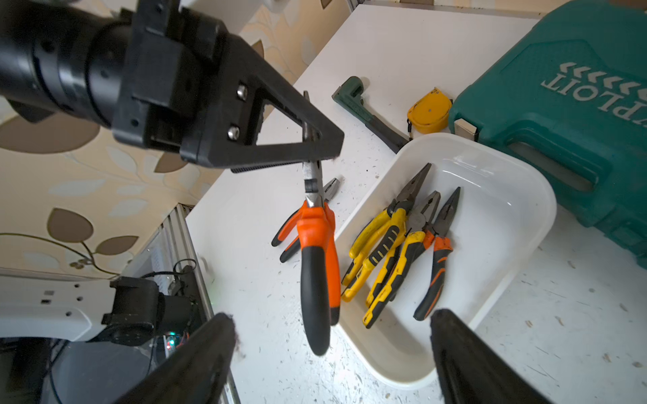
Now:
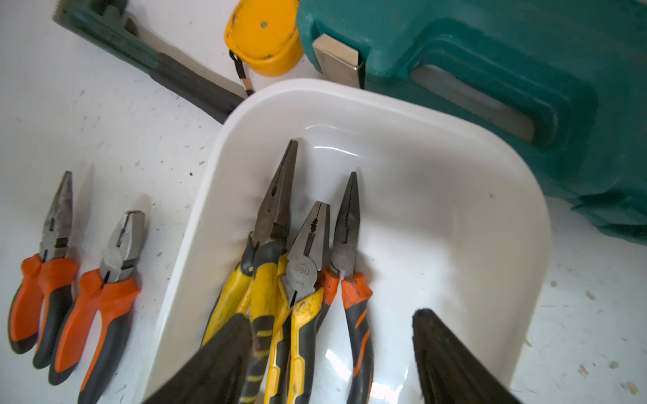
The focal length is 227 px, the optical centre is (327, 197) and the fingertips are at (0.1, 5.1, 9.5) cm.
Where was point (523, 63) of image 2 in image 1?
[571, 146]
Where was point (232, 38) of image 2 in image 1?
[411, 113]
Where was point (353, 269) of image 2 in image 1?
[444, 234]
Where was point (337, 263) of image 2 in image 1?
[436, 228]
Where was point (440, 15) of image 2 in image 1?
[524, 118]
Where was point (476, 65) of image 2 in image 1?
[547, 144]
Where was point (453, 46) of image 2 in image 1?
[533, 133]
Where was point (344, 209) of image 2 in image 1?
[448, 203]
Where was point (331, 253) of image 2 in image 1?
[434, 223]
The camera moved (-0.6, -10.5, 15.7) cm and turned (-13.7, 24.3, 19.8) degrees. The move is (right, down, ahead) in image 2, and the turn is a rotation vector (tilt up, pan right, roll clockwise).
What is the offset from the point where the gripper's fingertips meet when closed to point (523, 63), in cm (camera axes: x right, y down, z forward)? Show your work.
In image 1: (571, 146)
Lens distortion: small
With the camera's turn undone = (571, 146) rotated by (13.7, -24.3, -19.8) degrees = (406, 53)
Disparity in x = 406 - 523 = -117 px
Pixels from centre = 406 - 327 = 79 px
Depth = (focal length * move right - pixels from centre * move ahead) / disparity = (227 * (-0.6) - 79 * 15.7) / (-117) = (-136.2 - 1240.3) / (-117) = -1376.5 / (-117) = 11.8 cm
Right of the camera: about 10.2 cm
Down from the camera: about -6.5 cm
From the fingertips = (right, down, depth) - fingertips = (10.2, -6.5, 11.8) - (0.1, 5.1, 9.5) = (10.1, -11.6, 2.3) cm
Between the fingers? no
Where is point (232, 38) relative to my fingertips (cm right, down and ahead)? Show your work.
In image 1: (411, 113)
Lens distortion: small, but non-square pixels can throw off triangulation
Estimated depth: about 17.2 cm
Right of the camera: about -7.3 cm
Down from the camera: about -11.3 cm
From the fingertips = (right, down, depth) - fingertips = (-7.3, -11.3, 17.2) - (0.1, 5.1, 9.5) = (-7.4, -16.4, 7.7) cm
Between the fingers? no
